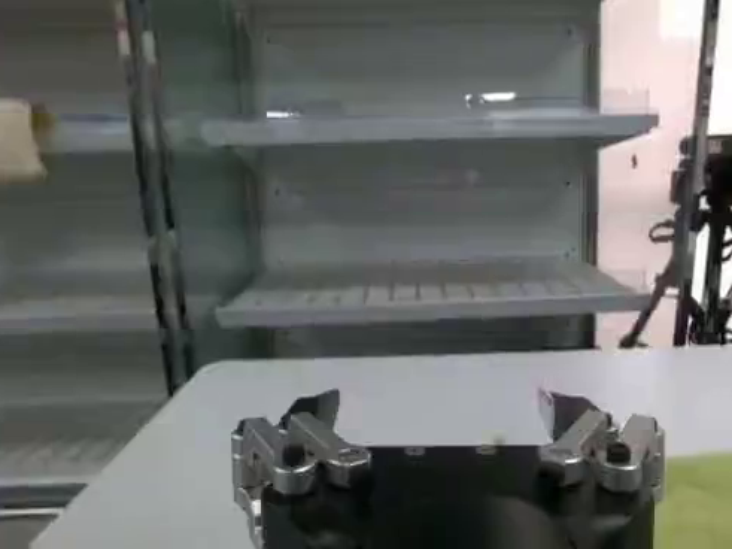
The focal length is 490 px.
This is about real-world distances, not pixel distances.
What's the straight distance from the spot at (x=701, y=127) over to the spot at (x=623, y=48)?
703 mm
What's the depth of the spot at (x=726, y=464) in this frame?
331 mm
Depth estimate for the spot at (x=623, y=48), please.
1371 mm
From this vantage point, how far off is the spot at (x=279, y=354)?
1388 mm
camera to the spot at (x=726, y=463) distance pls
333 mm
